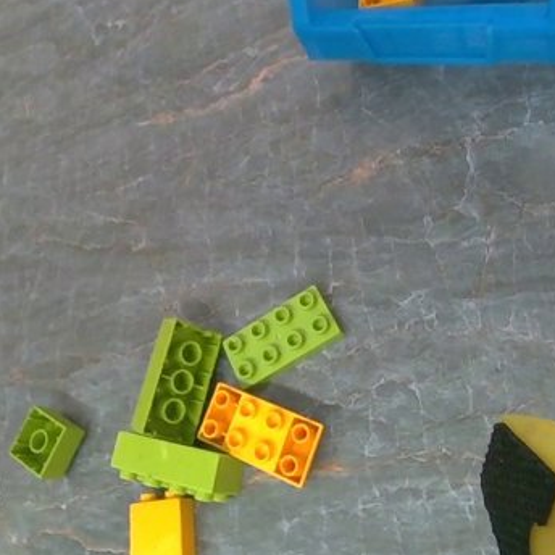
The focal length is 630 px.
Considering the gripper fingers open to 5.7 cm, is the orange oblong brick at (263, 434) narrow enough to fit between them?
A) No
B) Yes

B)

The blue bin at (513, 18) doesn't move. Which direction in the frame, up or down, does the orange oblong brick at (263, 434) have to travel to reach it?
A) up
B) down

A)

The green square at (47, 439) doesn't move. Which way, right or left, does the blue bin at (513, 18) need to travel in the image to reach it?
A) left
B) right

A)

Hey, how would you shift the orange oblong brick at (263, 434) so it ends up where the green square at (47, 439) is? Use the camera's left/right, up/down and forward/back.
A) 12.7 cm to the left, 2.2 cm down, 5.2 cm forward
B) 12.7 cm to the right, 2.2 cm down, 5.2 cm forward
C) 12.7 cm to the right, 2.2 cm up, 5.2 cm forward
D) 12.7 cm to the left, 2.2 cm up, 5.2 cm forward

A)

